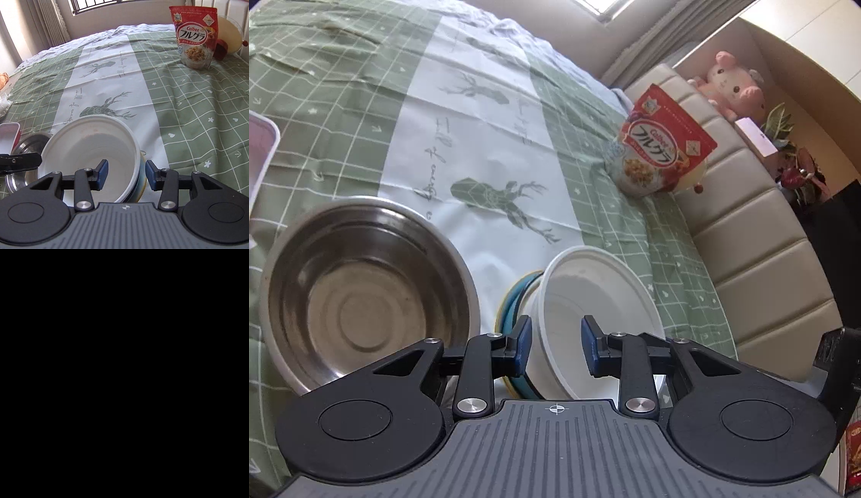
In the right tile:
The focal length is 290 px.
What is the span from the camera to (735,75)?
1016 millimetres

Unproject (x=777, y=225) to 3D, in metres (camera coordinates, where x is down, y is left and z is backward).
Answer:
(-0.077, -0.625, -0.632)

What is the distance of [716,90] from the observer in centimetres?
111.7

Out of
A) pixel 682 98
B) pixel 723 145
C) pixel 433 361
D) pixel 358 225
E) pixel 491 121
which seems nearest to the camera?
pixel 433 361

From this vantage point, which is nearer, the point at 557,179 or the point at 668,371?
the point at 668,371

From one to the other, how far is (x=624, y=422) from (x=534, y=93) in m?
0.719

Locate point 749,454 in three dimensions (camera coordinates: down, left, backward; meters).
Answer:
(0.041, -0.039, -0.036)

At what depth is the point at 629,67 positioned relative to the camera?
1.765 m

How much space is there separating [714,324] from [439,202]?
0.664 metres

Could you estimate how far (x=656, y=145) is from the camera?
0.611 metres

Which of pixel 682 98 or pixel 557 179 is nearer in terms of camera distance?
pixel 557 179

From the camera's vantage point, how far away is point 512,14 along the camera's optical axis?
1456mm

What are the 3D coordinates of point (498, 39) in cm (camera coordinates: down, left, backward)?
(-67.2, 18.2, -70.5)

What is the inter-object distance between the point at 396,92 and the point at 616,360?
0.457 m

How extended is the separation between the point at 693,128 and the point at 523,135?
1.254ft

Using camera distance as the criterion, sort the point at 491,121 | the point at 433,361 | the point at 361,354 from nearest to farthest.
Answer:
the point at 433,361
the point at 361,354
the point at 491,121

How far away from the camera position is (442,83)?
16.76 inches

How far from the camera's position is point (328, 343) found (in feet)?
0.543

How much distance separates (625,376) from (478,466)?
0.156ft

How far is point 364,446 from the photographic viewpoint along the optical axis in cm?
3.9

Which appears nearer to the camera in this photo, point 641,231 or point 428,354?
point 428,354

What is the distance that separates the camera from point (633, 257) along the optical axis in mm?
499

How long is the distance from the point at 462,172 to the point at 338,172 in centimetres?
16.5
